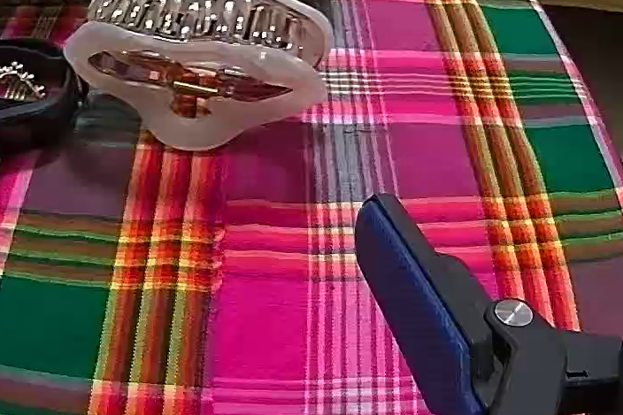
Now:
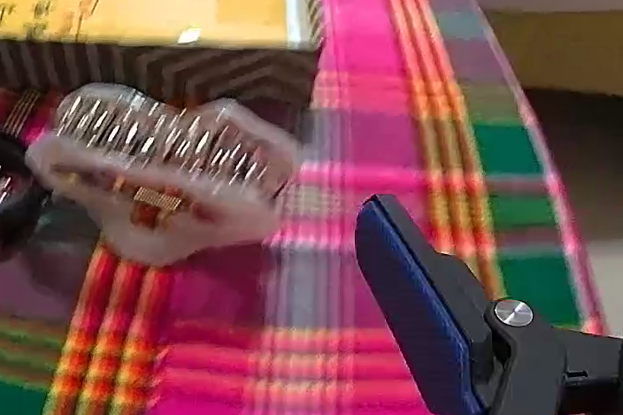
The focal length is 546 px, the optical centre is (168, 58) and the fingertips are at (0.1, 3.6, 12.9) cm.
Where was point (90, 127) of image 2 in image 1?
[125, 18]
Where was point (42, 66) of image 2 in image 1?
out of view
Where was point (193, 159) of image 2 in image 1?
[232, 34]
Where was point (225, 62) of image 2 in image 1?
out of view
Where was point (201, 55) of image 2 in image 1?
out of view
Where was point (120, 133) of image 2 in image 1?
[156, 20]
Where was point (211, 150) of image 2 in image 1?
[250, 26]
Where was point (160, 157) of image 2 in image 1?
[200, 36]
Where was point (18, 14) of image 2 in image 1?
out of view
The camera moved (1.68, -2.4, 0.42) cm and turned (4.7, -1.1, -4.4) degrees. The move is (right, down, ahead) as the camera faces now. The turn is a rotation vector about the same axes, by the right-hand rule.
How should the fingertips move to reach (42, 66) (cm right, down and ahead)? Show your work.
Match in image 1: out of view, so can't triangulate
Estimated depth ≈ 25.1 cm
Right of the camera = (x - centre x) × depth / focal length = (42 - 168) × 25.1 / 546 = -5.8 cm
Down from the camera = (y - centre y) × depth / focal length = (66 - 58) × 25.1 / 546 = 0.4 cm
From the fingertips = (right, down, depth) - fingertips = (-5.8, 0.4, 25.1) - (0.1, 3.6, 12.9) = (-5.9, -3.2, 12.2) cm
Is that point where the fingertips would close? no
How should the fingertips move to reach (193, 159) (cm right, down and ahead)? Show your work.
Match in image 1: (232, 34)
Lens distortion: small
Corrected for the turn = (232, 34) rotated by (-4.7, 1.1, 4.4) degrees = (243, 84)
Disparity in y = 84 - 159 = -75 px
Pixels from centre = 84 - 58 = 26 px
Depth = (focal length × move down - pixels from centre × move ahead) / disparity = (546 × (-2.4) - 26 × 0.42) / (-75) = (-1310.4 - 10.92) / (-75) = -1321.32 / (-75) = 17.6 cm
Right of the camera = (x - centre x) × depth / focal length = (193 - 168) × 17.6 / 546 = 0.8 cm
Down from the camera = (y - centre y) × depth / focal length = (159 - 58) × 17.6 / 546 = 3.3 cm
From the fingertips = (right, down, depth) - fingertips = (0.8, 3.3, 17.6) - (0.1, 3.6, 12.9) = (0.7, -0.3, 4.7) cm
Is that point where the fingertips would close? no
